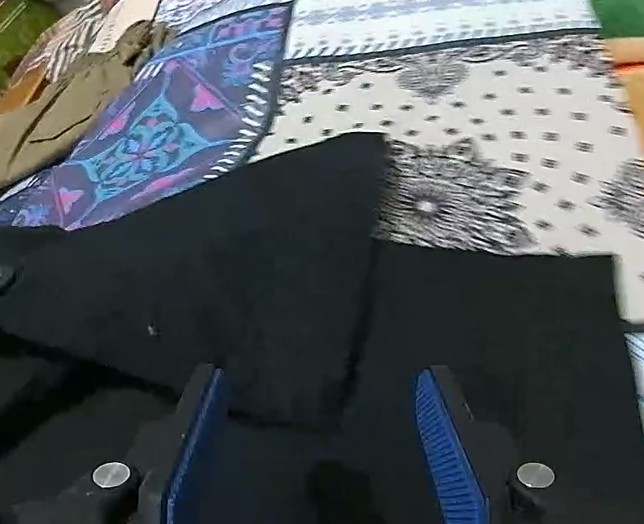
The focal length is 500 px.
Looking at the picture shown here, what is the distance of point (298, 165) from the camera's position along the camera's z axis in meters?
0.256

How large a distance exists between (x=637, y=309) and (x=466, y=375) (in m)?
0.083

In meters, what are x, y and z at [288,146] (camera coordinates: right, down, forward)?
(-0.020, -0.071, 0.303)

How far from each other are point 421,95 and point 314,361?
191mm

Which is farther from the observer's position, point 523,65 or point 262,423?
point 523,65

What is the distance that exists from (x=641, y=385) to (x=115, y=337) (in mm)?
210

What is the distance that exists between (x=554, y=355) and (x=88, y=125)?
0.477 metres

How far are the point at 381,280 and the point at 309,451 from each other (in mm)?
82

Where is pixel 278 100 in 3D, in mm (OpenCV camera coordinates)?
(-31, -113, 341)

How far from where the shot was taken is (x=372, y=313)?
0.209 m

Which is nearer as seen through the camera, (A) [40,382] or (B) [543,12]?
(A) [40,382]

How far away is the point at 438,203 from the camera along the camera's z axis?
250mm

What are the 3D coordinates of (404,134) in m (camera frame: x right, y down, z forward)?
(0.048, -0.075, 0.285)

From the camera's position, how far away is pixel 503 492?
0.071 meters

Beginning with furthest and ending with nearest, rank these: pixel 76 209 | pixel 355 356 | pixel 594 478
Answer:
pixel 76 209, pixel 355 356, pixel 594 478

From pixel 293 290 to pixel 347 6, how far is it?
0.260 metres

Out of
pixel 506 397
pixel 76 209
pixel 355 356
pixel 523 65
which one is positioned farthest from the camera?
pixel 76 209

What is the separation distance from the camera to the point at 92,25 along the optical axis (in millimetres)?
1003

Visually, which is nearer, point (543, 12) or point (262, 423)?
point (262, 423)

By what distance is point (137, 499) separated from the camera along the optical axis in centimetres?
7.3

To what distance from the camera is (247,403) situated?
0.183 meters

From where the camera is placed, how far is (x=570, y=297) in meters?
0.197

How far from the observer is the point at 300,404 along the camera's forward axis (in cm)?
18.2
